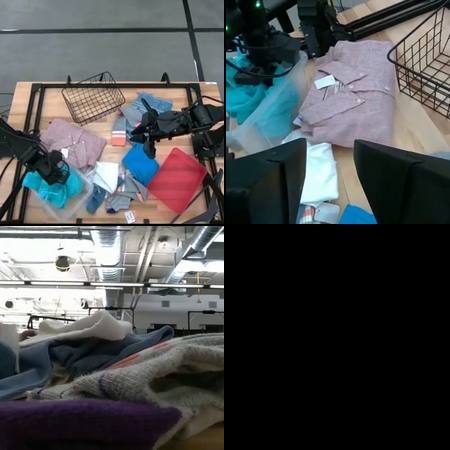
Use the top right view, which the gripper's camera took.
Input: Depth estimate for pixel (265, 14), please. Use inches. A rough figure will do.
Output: 14 in, roughly.
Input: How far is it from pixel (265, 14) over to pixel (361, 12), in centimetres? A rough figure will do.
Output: approx 45 cm
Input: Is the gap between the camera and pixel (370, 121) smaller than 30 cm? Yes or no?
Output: No.
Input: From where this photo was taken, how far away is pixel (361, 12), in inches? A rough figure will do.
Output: 28 in or so.
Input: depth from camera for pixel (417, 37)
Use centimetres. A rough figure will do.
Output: The depth is 60 cm.
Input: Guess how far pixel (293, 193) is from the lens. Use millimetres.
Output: About 74 mm from the camera.
